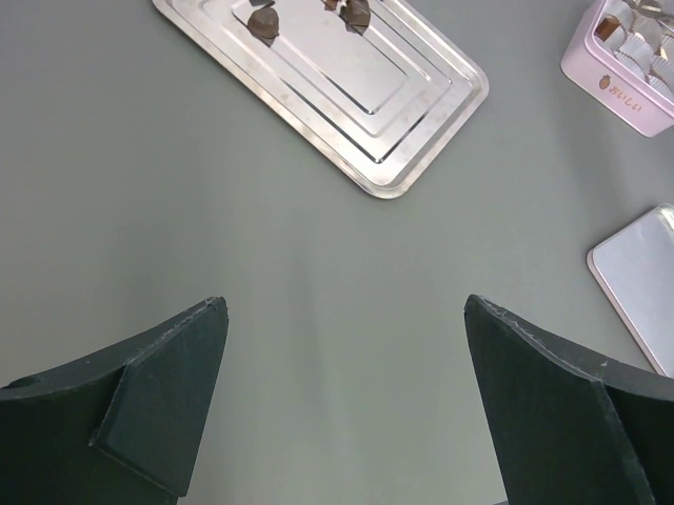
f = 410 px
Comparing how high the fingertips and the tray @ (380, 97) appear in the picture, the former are lower.
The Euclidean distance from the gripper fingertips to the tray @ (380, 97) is 387mm.
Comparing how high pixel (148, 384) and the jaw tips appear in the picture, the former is lower.
